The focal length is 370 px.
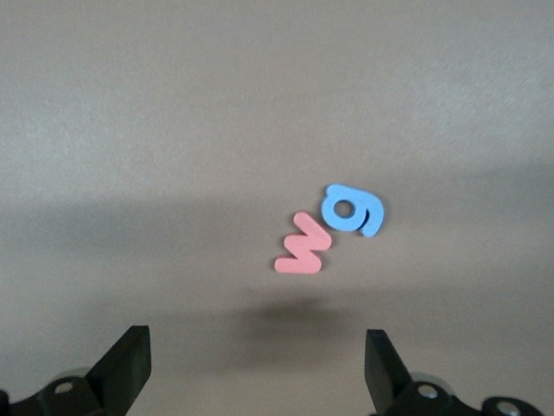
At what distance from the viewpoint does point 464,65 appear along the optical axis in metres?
0.187

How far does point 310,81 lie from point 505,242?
137mm

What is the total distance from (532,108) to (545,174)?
0.117 ft

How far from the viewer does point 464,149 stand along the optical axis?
0.628ft

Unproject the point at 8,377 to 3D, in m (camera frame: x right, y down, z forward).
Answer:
(-0.169, 0.107, 0.230)

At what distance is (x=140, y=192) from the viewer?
0.209 m

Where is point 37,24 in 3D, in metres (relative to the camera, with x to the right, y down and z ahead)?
(-0.133, -0.102, 0.203)

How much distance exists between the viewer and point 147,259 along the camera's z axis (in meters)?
0.213

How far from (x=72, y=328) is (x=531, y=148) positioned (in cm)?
28.1

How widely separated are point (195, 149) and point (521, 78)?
0.175 meters

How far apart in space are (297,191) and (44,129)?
0.149 m

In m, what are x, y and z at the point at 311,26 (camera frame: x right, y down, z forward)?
(0.018, -0.095, 0.191)

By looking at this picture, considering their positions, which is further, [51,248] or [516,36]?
[51,248]

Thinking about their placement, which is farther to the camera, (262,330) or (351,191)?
(262,330)

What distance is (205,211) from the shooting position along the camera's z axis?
8.15 inches

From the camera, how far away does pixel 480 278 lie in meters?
0.199

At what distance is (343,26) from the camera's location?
18.9 cm

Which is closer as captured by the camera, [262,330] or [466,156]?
[466,156]

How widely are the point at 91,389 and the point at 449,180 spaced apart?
0.603 ft

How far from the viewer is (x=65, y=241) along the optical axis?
216mm

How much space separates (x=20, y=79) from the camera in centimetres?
20.7
